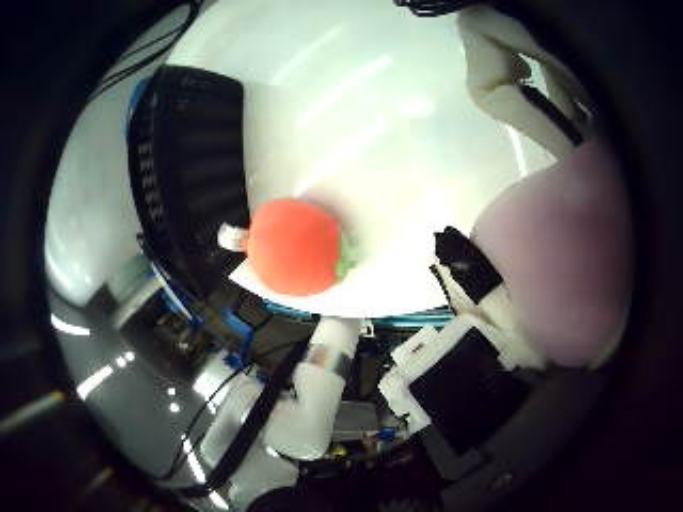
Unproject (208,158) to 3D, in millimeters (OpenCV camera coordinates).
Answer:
(-162, -117, 146)

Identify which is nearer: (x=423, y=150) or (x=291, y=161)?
(x=423, y=150)

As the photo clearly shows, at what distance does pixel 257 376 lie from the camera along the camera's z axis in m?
4.18

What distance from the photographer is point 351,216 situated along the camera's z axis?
0.20 m

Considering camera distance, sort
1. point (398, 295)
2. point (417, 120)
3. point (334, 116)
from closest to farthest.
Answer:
1. point (417, 120)
2. point (334, 116)
3. point (398, 295)

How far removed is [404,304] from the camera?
24.3 cm

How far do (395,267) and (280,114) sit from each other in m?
0.25

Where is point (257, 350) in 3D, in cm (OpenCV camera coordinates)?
(-209.8, 252.5, 348.3)

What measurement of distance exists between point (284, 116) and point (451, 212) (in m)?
0.23

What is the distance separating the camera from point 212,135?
0.446ft

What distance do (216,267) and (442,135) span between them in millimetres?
325

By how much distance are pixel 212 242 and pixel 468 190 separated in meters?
0.32

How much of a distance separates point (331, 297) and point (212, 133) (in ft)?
1.03

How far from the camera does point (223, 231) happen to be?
145 mm

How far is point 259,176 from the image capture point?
20.9 centimetres

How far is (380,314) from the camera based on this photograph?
274 millimetres

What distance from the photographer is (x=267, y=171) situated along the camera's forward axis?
0.20 metres

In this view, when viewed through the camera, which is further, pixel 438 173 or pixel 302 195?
pixel 302 195

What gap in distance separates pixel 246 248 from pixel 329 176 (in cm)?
12.6

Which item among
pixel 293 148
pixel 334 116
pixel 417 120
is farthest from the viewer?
pixel 293 148

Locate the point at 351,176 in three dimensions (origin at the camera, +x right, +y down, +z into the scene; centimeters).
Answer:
(1.4, -8.7, 17.2)

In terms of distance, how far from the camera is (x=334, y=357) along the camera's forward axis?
0.26 metres
